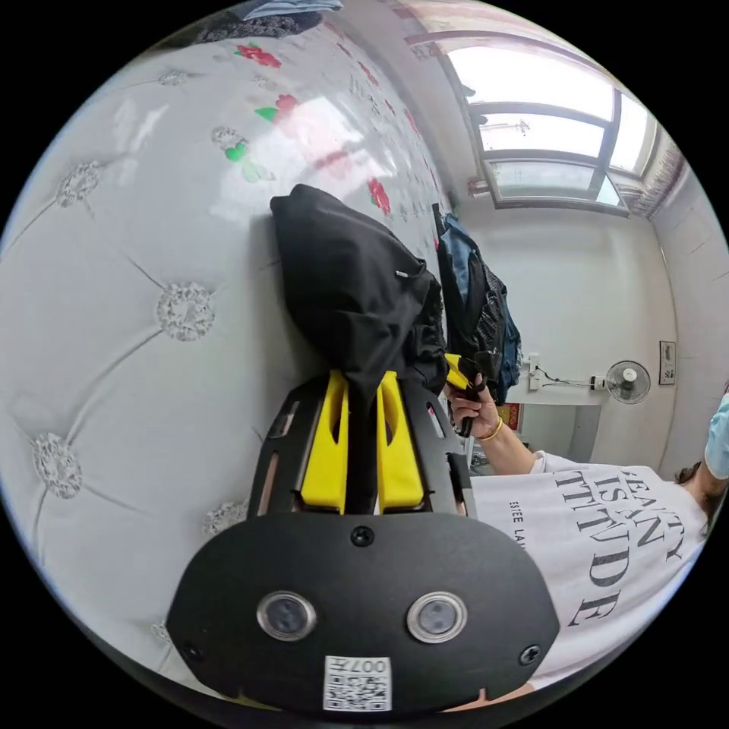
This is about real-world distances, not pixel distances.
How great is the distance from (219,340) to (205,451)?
0.072 metres

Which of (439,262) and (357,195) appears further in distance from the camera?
(439,262)

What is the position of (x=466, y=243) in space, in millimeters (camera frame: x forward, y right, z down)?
(837, 467, -595)

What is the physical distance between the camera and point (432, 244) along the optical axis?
698 mm

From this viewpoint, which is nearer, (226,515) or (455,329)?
(226,515)

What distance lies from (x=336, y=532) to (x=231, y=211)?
203 millimetres

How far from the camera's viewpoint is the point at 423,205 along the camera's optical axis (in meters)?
0.630

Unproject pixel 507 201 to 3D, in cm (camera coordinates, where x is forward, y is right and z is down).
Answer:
(126.3, 122.8, -147.0)

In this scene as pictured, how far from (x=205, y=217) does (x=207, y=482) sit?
0.180m

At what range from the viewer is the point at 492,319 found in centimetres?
80.6

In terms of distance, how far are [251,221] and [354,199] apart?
19.9cm

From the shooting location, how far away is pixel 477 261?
833 mm

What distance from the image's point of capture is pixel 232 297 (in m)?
0.126

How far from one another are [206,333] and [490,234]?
2455 mm

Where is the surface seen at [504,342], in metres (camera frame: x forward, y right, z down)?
(0.867, 0.638, -0.131)

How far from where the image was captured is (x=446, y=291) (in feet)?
2.633

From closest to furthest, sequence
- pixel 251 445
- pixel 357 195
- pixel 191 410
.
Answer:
pixel 191 410, pixel 251 445, pixel 357 195

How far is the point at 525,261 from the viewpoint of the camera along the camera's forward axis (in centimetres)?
156.2

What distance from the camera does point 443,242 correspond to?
801mm

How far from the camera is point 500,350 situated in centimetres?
82.3

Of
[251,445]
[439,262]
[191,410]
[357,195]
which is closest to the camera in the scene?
[191,410]

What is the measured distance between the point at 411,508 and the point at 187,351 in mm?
143

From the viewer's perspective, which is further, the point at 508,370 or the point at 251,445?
the point at 508,370
